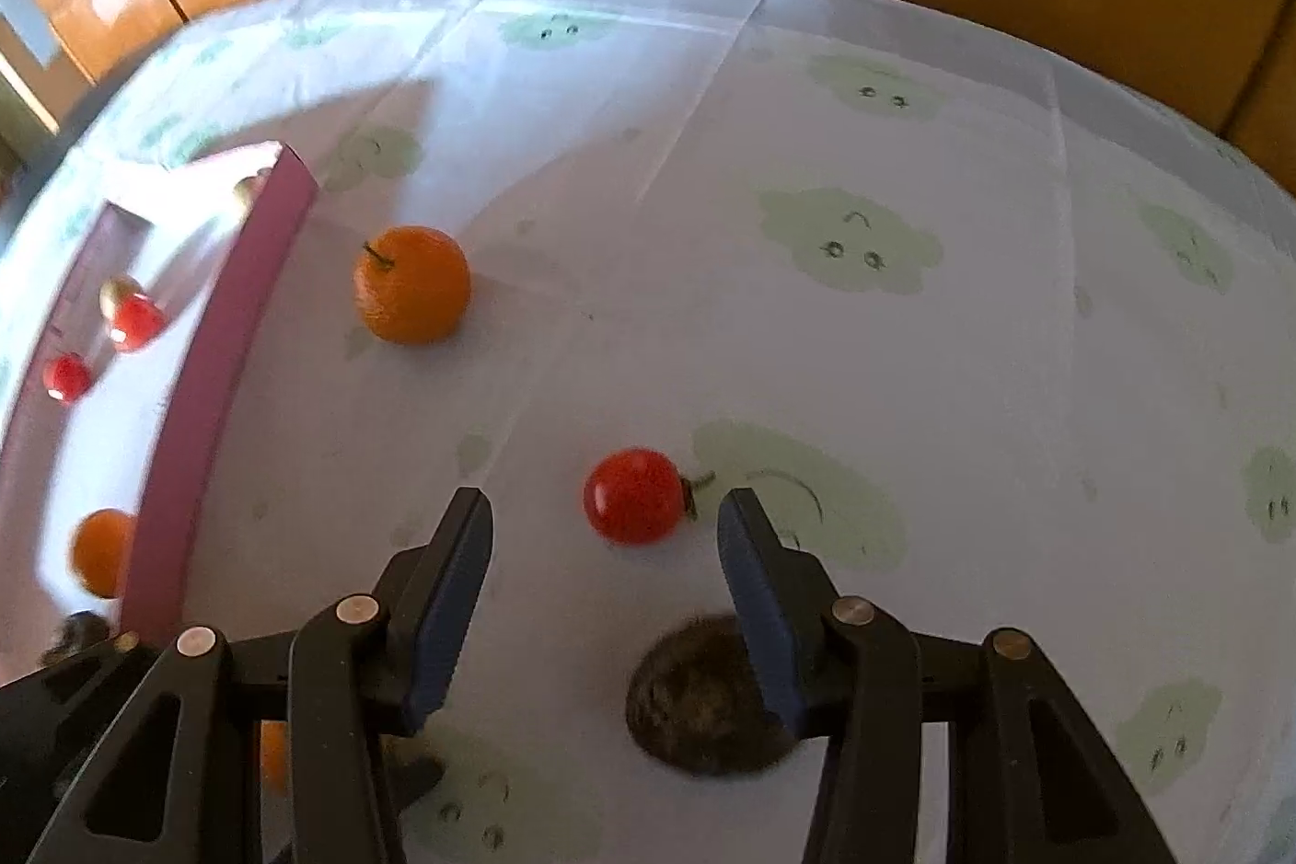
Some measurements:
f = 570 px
Prompt: The location of the dark brown fruit at <695, 706>: how do I move the small red tomato at <633, 489> there, using the camera's left/right, up/down and forward/back? Answer in mm.
Response: right: 13mm, down: 45mm, back: 29mm

Prompt: Does the small red tomato at <633, 489> come in wider than 60mm? (yes/no)
Response: no

